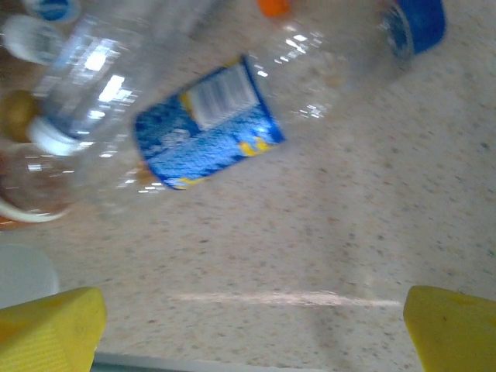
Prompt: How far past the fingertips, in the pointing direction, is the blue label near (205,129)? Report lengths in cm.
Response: 9.2

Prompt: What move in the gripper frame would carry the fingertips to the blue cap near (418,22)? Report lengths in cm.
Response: 8.2 right / 8.0 up / 10.1 forward

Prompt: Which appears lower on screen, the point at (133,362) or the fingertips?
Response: the point at (133,362)

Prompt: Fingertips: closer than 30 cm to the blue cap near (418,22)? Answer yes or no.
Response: yes

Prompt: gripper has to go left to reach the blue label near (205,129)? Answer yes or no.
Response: yes

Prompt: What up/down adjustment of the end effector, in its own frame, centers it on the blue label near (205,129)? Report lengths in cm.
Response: 2.9 up

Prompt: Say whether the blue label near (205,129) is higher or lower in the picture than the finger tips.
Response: higher

